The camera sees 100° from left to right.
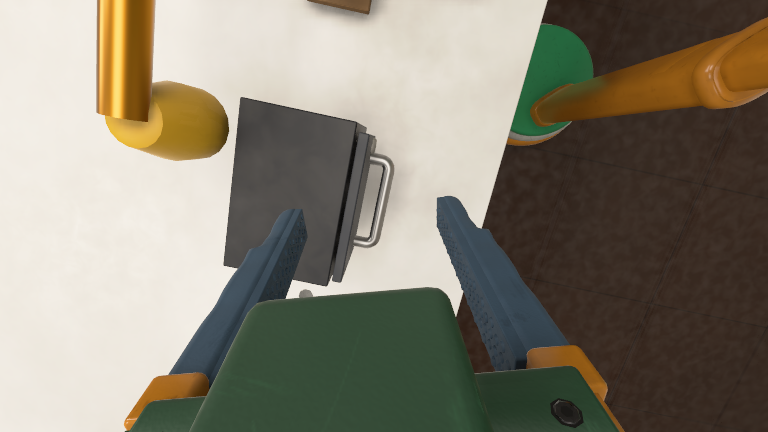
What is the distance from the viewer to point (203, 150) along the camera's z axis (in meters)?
0.34

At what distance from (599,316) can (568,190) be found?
2.028 ft

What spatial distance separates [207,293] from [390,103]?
0.50m

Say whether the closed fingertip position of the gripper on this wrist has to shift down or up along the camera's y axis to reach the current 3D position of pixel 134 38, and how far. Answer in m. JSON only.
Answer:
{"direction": "up", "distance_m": 0.138}

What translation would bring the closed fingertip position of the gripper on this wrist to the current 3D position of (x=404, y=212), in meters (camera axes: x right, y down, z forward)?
(0.044, -0.007, 0.419)

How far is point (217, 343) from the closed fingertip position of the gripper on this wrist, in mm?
97

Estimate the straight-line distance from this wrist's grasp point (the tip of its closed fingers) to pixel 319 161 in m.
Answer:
0.21

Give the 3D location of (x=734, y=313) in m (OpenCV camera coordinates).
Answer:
(1.583, 0.440, 1.456)

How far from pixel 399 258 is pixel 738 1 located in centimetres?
164.2

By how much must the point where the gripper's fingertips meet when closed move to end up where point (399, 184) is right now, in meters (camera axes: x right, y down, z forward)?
(0.035, -0.057, 0.408)

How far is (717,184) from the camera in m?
1.33

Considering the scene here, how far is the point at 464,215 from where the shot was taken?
14.4 cm

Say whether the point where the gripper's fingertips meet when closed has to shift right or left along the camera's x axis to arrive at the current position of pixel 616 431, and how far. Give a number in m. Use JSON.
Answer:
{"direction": "right", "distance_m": 0.042}

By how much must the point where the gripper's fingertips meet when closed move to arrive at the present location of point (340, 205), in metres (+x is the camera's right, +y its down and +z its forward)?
(-0.043, -0.013, 0.204)

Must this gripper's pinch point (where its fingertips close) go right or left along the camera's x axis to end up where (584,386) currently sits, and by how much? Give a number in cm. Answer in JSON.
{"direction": "right", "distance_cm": 4.2}

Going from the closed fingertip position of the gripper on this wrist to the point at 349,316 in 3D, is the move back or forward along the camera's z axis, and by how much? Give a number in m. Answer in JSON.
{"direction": "back", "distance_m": 0.123}

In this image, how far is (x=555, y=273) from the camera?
4.707 feet

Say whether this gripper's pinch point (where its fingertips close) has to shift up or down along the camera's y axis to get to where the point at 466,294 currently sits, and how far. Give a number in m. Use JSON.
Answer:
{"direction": "down", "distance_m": 0.028}

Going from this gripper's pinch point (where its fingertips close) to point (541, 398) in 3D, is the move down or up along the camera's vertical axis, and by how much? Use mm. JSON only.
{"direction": "down", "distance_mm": 30}

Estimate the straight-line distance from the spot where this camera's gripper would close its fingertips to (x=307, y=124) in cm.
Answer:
22.4
